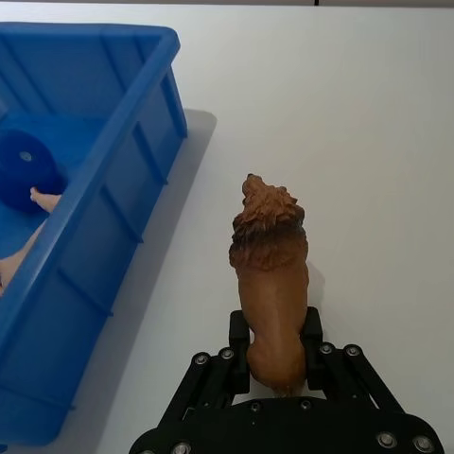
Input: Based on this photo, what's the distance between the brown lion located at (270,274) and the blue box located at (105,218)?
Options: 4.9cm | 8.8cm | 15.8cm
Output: 8.8cm
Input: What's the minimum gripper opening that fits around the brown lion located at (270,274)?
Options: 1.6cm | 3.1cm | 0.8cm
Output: 3.1cm
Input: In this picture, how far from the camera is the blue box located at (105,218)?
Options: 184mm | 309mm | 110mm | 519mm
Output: 184mm
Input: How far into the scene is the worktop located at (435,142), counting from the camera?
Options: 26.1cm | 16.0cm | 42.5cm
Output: 26.1cm
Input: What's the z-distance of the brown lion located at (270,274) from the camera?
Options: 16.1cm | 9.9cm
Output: 16.1cm
